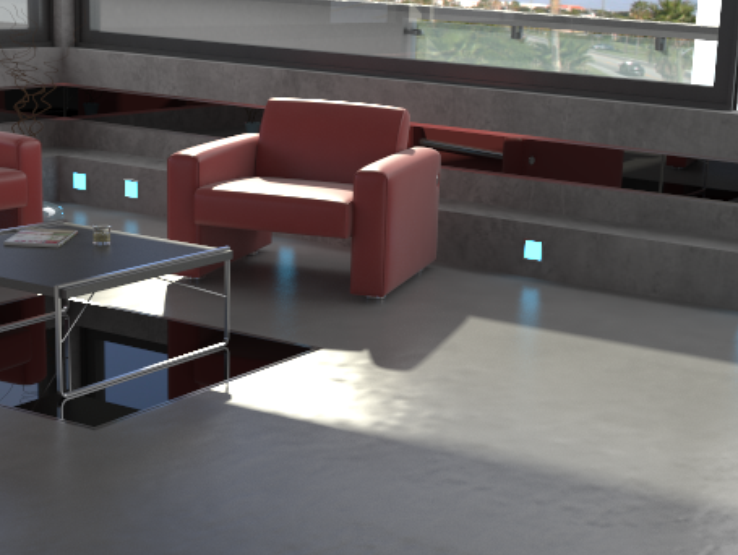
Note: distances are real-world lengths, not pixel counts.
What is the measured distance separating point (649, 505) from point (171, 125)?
5.80 metres

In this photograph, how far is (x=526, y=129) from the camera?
8.25 m

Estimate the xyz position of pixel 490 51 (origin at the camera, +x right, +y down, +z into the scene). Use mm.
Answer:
(720, -1331, 8507)

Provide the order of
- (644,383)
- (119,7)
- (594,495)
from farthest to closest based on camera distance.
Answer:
1. (119,7)
2. (644,383)
3. (594,495)

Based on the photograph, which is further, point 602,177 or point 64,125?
point 64,125

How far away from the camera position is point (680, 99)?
7.84 m

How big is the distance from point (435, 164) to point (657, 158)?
1.22 m

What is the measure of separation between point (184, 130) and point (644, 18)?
3.22 meters

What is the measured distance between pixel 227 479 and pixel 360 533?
0.61 m

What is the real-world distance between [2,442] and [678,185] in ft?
13.8

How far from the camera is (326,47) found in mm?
9119

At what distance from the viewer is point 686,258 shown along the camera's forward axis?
7.44 m

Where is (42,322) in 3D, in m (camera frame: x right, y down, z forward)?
(-1.46, 0.20, 6.62)

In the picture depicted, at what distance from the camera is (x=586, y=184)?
810 centimetres

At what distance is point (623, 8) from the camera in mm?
8019

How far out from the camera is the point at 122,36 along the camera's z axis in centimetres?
992

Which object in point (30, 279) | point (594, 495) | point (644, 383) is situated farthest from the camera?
point (644, 383)

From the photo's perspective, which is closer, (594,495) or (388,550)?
(388,550)

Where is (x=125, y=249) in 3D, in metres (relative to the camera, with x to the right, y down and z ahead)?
(-1.02, -0.12, 6.17)

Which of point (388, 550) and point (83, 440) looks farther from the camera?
point (83, 440)

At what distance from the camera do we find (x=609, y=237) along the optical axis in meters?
7.66

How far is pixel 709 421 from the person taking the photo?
5.46 metres

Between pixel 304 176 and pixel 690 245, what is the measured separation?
212cm
